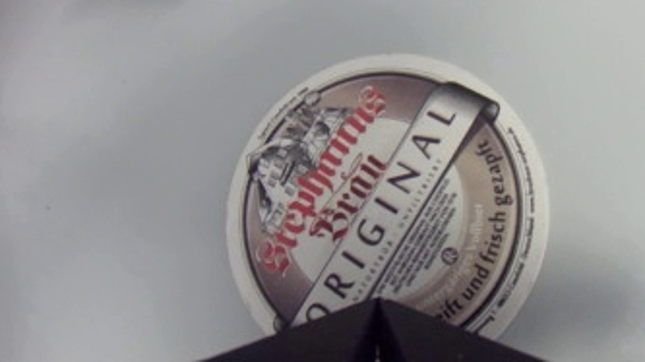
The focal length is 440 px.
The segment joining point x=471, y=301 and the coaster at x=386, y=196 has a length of 3.9cm.
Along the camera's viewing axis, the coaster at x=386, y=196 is 12.7cm out.
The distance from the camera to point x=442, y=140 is 12.3cm.
